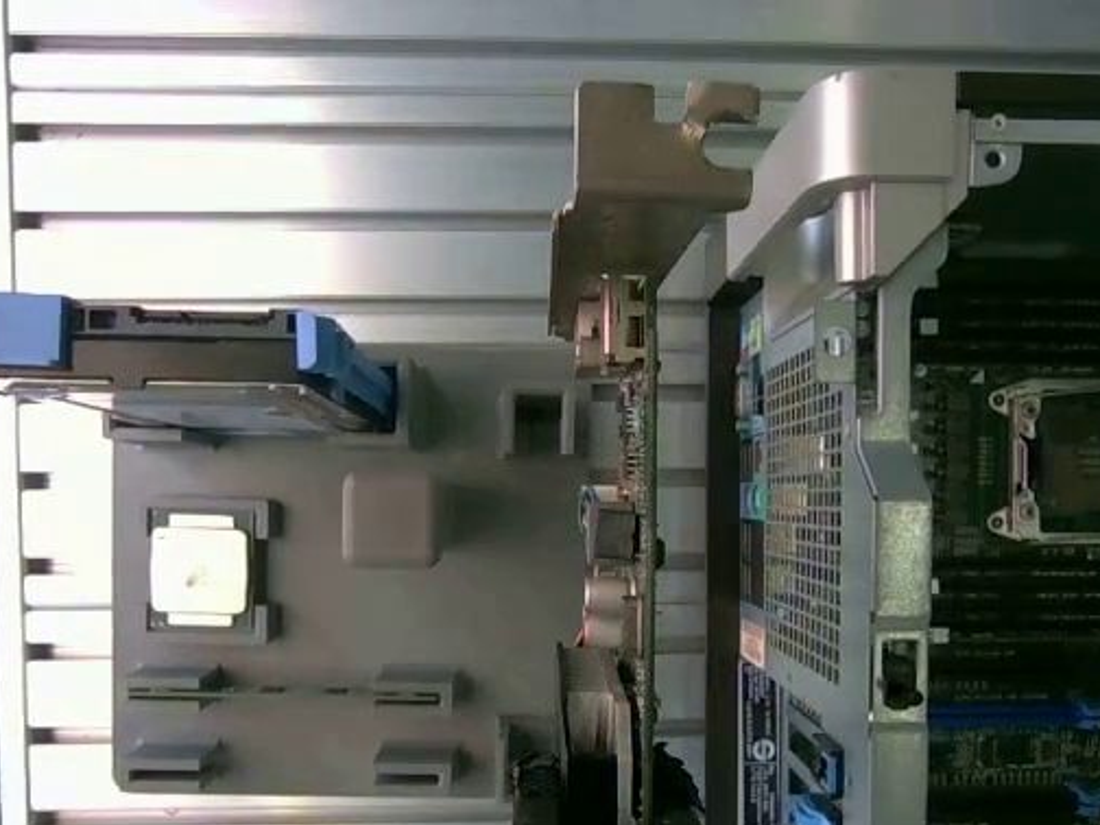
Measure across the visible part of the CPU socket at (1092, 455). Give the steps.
Physical size ≈ 7.4 cm
Endpoints: (1092, 380), (1092, 542)
Apparent size = 542 - 380 = 162 px
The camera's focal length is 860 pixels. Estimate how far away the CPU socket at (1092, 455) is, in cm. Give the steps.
Distance = focal length × physical size / apparent size = 860 × 7.4 / 162 = 39.3 cm
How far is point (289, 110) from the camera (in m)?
0.397
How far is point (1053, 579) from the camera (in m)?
0.393
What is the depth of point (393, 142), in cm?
39.8
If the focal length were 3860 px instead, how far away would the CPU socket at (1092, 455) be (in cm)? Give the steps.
Distance = focal length × physical size / apparent size = 3860 × 7.4 / 162 = 176.3 cm
